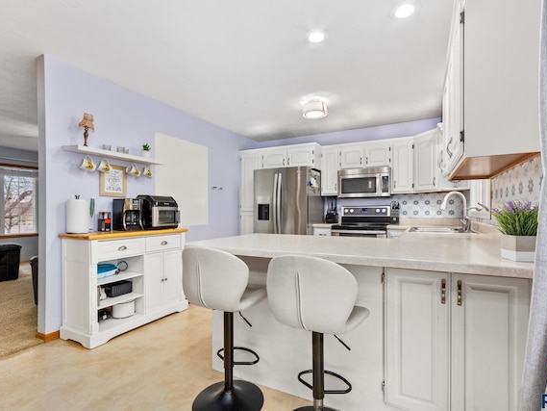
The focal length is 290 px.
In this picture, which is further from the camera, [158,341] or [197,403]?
[158,341]

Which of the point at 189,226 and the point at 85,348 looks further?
the point at 189,226

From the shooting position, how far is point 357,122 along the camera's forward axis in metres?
4.44

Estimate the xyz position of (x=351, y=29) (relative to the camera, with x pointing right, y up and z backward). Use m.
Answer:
(0.58, 1.31, -2.17)

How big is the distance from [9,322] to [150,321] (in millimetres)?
1389

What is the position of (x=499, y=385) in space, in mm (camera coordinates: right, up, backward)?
(947, -752, -1203)

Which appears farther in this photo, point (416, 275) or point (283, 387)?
point (283, 387)

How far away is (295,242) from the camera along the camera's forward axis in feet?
6.36

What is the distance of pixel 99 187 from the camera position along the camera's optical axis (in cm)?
305

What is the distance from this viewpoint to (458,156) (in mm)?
1510

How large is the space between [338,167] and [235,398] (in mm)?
3634

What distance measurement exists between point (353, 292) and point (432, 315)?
48 cm

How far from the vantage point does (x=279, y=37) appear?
2.28m

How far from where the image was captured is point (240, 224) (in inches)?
203

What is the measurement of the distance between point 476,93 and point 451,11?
107 cm

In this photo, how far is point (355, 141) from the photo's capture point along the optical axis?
4803 mm

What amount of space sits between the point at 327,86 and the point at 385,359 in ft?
8.72

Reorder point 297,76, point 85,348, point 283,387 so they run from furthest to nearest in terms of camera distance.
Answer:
1. point 297,76
2. point 85,348
3. point 283,387

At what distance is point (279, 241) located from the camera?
2.00m

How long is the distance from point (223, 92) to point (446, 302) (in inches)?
119

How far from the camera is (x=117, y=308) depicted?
2830 mm

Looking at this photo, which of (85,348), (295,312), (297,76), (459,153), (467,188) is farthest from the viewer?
(467,188)

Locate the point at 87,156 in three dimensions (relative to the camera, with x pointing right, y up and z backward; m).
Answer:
(-1.79, 0.47, -2.88)
